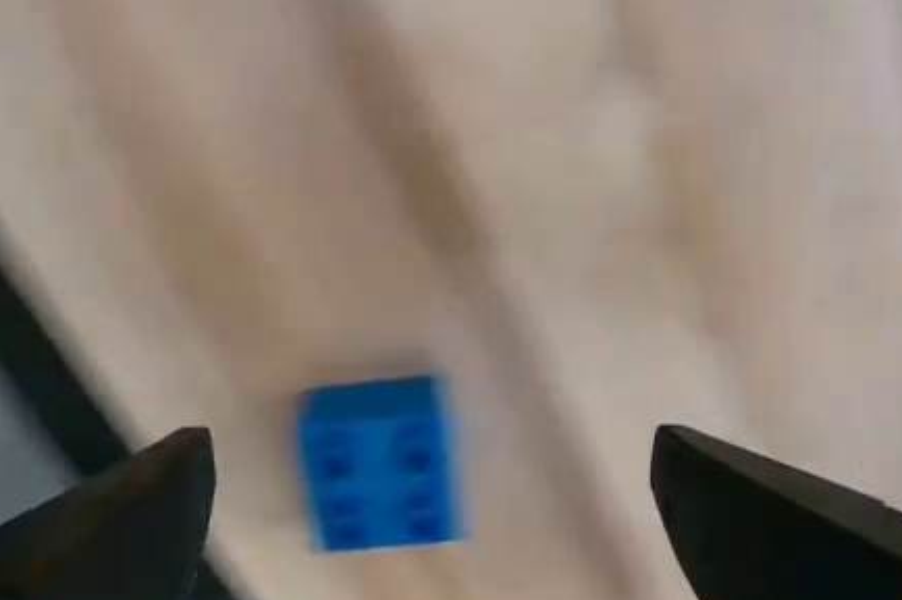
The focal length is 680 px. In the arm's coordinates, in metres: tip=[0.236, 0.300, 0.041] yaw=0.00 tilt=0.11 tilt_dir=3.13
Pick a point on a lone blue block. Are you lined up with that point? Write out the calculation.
Lone blue block: pixel (379, 461)
Where the gripper would land: (446, 346)
Error right in the picture: about -0.013 m
Error up in the picture: about -0.019 m
Picture right, in the arm's axes = (cos(yaw), sin(yaw)) = (cos(0.00), sin(0.00)) = (1.000, 0.000)
Picture up, in the arm's axes = (-sin(yaw), cos(yaw)) = (0.000, 1.000)
Move = error right * picture right + error up * picture up = -0.013 * (1.000, 0.000) + (-0.019) * (0.000, 1.000) = (-0.013, -0.019) m
Target = tip + move = (0.236, 0.300) + (-0.013, -0.019) = (0.223, 0.281) m
Length of the move = sqrt((-0.013)^2 + (-0.019)^2) = 0.023 m
Lined up (within 0.02 m)? 0.023 >= 0.02, so no
